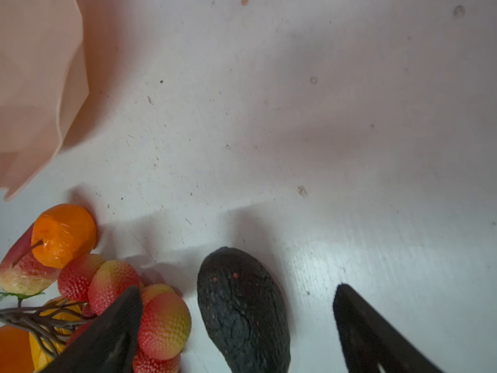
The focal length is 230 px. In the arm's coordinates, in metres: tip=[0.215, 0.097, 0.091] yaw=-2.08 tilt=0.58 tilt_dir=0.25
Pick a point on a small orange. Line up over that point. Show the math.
Small orange: at (63, 228)
Spot straight below the gripper: (279, 232)
Error right in the picture ~ -0.200 m
Error up in the picture ~ -0.012 m
Picture right, in the arm's axes = (cos(yaw), sin(yaw)) = (cos(-2.08), sin(-2.08)) = (-0.487, -0.873)
Picture up, in the arm's axes = (-sin(yaw), cos(yaw)) = (0.873, -0.487)
Move = error right * picture right + error up * picture up = -0.200 * (-0.487, -0.873) + (-0.012) * (0.873, -0.487) = (0.087, 0.180) m
New position = tip + move = (0.215, 0.097) + (0.087, 0.180) = (0.302, 0.277) m
Distance to move = sqrt(0.087**2 + 0.180**2) = 0.200 m
Lined up before the move (within 0.02 m)? 0.200 >= 0.02, so no
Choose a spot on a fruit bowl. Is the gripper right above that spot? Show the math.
Fruit bowl: at (1, 26)
Spot straight below the gripper: (279, 232)
Error right in the picture ~ -0.302 m
Error up in the picture ~ 0.185 m
Picture right, in the arm's axes = (cos(yaw), sin(yaw)) = (cos(-2.08), sin(-2.08)) = (-0.487, -0.873)
Picture up, in the arm's axes = (-sin(yaw), cos(yaw)) = (0.873, -0.487)
Move = error right * picture right + error up * picture up = -0.302 * (-0.487, -0.873) + 0.185 * (0.873, -0.487) = (0.309, 0.174) m
New position = tip + move = (0.215, 0.097) + (0.309, 0.174) = (0.524, 0.271) m
Distance to move = sqrt(0.309**2 + 0.174**2) = 0.355 m
Lined up (within 0.02 m)? 0.355 >= 0.02, so no
